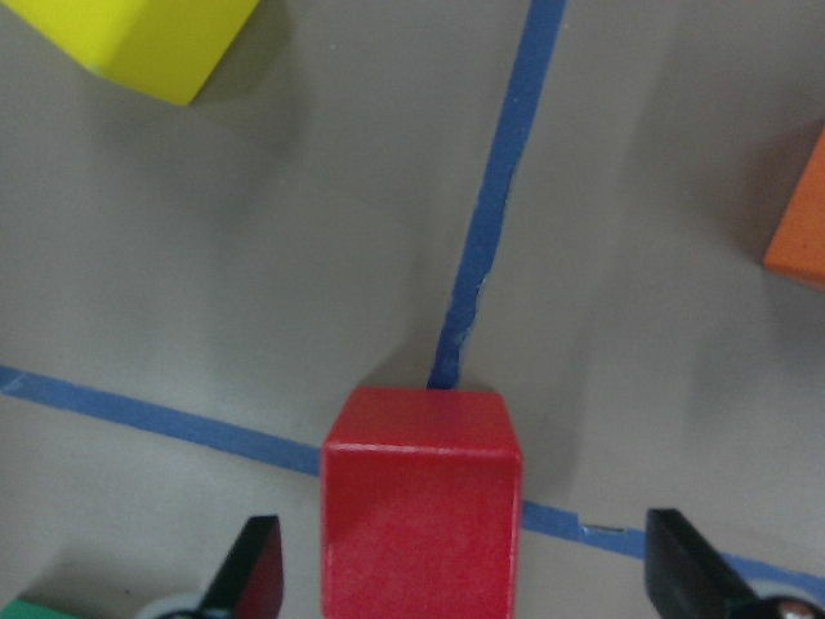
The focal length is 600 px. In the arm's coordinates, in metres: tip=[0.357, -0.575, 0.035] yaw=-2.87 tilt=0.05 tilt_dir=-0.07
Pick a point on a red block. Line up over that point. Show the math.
Red block: at (423, 510)
Spot straight below the gripper: (459, 525)
Offset right in the picture ≈ -0.009 m
Offset up in the picture ≈ 0.010 m
Picture right, in the arm's axes = (cos(yaw), sin(yaw)) = (cos(-2.87), sin(-2.87)) = (-0.963, -0.268)
Picture up, in the arm's axes = (-sin(yaw), cos(yaw)) = (0.268, -0.963)
Move = offset right × picture right + offset up × picture up = -0.009 × (-0.963, -0.268) + 0.010 × (0.268, -0.963) = (0.011, -0.007) m
Goal = tip + move = (0.357, -0.575) + (0.011, -0.007) = (0.368, -0.582) m
Distance to move = √(0.011² + (-0.007)²) = 0.013 m
Lined up to begin with (within 0.02 m)? 0.013 < 0.02, so yes
